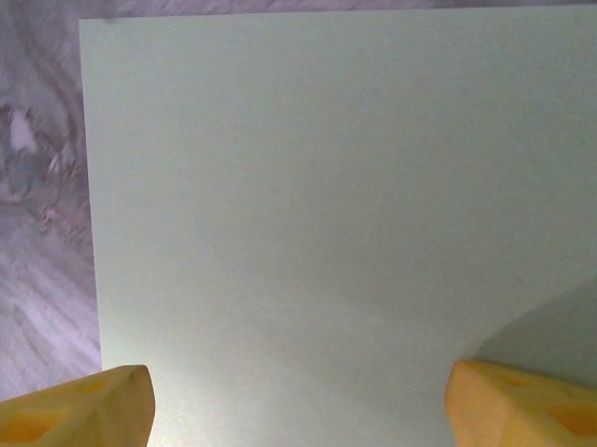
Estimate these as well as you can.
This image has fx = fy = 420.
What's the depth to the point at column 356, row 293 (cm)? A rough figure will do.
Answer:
Approximately 10 cm.
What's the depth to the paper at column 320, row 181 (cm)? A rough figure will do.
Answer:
Approximately 10 cm.
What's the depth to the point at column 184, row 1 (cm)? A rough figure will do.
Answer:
Approximately 11 cm.
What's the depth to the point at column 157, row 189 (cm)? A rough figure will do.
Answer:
Approximately 14 cm.
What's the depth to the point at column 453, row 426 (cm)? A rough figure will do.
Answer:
Approximately 10 cm.
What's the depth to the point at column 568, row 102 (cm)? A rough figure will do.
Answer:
Approximately 7 cm.
